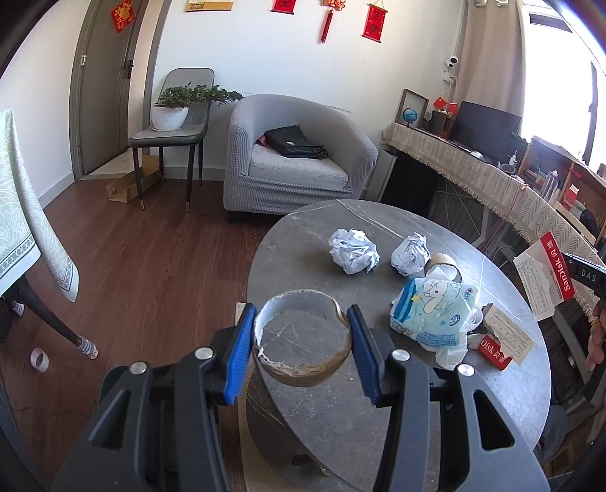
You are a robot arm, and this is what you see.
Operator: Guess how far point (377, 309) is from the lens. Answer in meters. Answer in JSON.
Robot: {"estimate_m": 0.211}
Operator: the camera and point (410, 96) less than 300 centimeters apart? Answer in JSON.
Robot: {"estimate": true}
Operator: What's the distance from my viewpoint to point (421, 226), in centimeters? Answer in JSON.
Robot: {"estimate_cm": 40.4}
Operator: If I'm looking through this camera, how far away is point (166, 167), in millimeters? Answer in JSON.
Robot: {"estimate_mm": 1413}
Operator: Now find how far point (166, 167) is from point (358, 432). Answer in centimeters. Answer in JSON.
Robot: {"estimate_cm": 180.2}
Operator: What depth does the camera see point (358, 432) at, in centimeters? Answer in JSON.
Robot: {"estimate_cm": 11.6}
